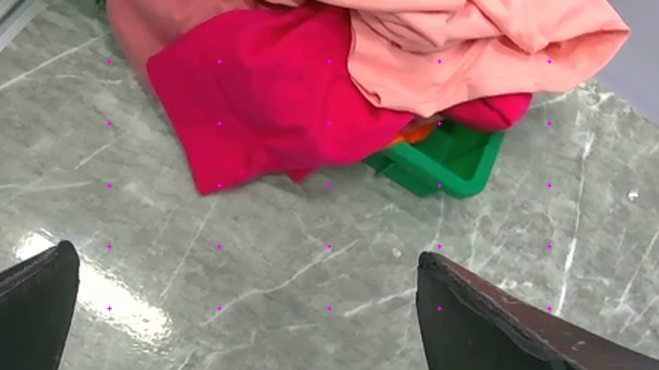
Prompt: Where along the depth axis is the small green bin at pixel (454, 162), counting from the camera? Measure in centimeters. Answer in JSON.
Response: {"value_cm": 45.7}

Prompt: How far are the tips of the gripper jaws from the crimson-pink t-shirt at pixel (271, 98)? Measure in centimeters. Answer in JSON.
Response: {"value_cm": 24.0}

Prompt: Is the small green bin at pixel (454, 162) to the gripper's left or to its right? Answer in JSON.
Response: {"value": "right"}

